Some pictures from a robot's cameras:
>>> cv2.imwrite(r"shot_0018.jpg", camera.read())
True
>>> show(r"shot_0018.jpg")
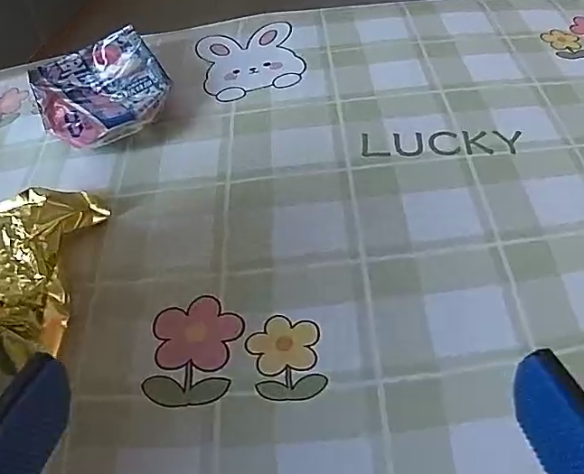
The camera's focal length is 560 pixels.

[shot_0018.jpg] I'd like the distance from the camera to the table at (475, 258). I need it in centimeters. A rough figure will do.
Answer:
approximately 25 cm
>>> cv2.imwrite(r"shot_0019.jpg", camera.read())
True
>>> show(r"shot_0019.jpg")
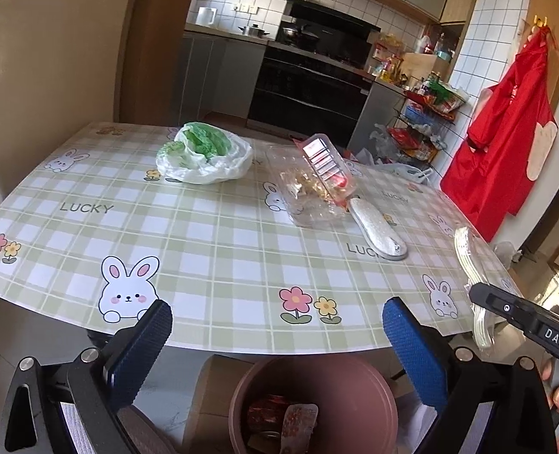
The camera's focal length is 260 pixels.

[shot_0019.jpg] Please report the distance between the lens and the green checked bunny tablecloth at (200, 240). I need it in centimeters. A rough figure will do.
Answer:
approximately 34 cm
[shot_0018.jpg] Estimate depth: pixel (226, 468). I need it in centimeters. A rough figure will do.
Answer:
approximately 20 cm
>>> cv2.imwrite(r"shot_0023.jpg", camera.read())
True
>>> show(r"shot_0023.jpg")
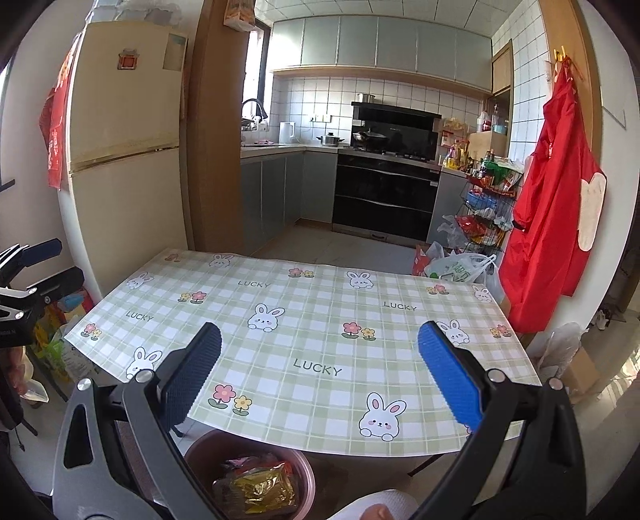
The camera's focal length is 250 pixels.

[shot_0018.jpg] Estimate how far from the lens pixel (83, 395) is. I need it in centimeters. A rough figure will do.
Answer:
approximately 23 cm
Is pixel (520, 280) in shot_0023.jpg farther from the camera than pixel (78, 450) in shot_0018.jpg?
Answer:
yes
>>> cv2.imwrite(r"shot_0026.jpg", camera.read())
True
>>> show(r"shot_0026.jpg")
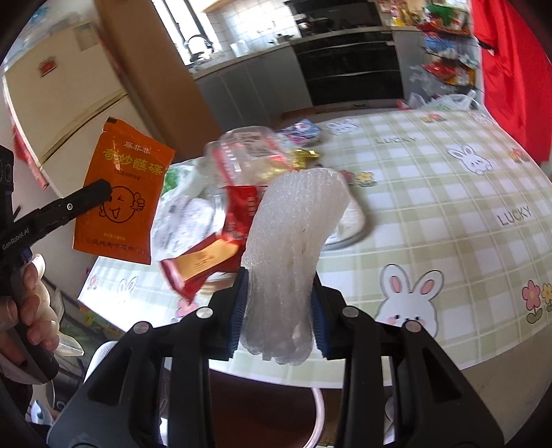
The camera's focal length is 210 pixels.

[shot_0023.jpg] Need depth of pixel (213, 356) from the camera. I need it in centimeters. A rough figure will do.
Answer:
approximately 10 cm
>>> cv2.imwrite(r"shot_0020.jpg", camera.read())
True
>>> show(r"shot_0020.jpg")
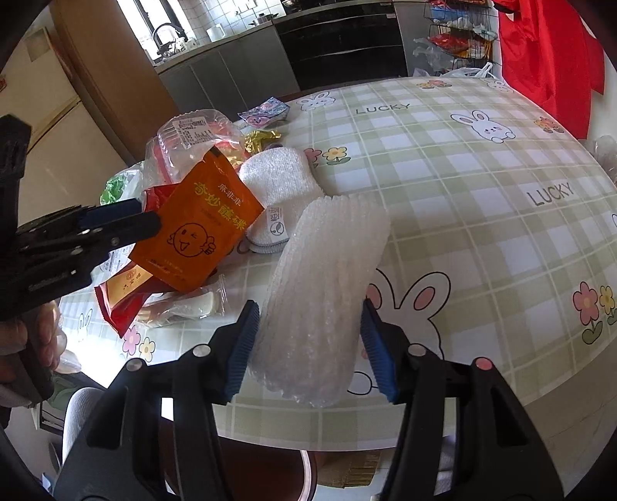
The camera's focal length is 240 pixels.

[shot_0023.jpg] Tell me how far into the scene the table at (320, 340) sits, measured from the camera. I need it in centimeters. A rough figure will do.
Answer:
approximately 52 cm
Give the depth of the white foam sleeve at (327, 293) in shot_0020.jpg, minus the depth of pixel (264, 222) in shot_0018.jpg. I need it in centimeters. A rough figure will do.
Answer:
-17 cm
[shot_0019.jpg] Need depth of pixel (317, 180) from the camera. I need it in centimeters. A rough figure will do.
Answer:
approximately 48 cm
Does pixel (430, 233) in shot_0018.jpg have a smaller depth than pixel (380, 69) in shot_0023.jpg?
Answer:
yes
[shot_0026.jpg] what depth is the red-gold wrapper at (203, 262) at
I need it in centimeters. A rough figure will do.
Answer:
approximately 25 cm
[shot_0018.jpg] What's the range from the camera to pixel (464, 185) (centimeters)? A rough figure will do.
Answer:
approximately 28 cm
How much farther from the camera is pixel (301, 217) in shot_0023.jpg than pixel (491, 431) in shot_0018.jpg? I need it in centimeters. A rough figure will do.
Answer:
224 cm
